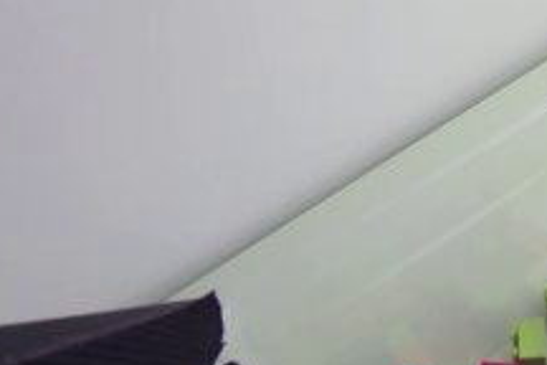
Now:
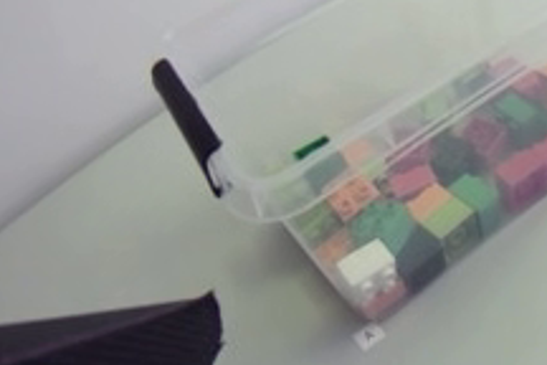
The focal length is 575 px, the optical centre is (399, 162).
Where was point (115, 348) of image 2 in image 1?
on the gripper
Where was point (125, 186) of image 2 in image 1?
hidden
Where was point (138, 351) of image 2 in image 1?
on the gripper
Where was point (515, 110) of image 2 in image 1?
out of view
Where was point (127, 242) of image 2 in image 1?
out of view
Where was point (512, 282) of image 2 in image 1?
out of view
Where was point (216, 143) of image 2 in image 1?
out of view
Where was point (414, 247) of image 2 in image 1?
out of view
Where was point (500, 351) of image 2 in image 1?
out of view
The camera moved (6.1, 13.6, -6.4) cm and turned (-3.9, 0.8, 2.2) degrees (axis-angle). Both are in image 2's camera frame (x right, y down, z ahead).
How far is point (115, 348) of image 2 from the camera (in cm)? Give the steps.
In image 1: it moves with the camera, so can't triangulate
Depth ≈ 6.8 cm
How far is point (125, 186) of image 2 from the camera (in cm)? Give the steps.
In image 1: hidden, so can't triangulate
Depth ≈ 53.3 cm
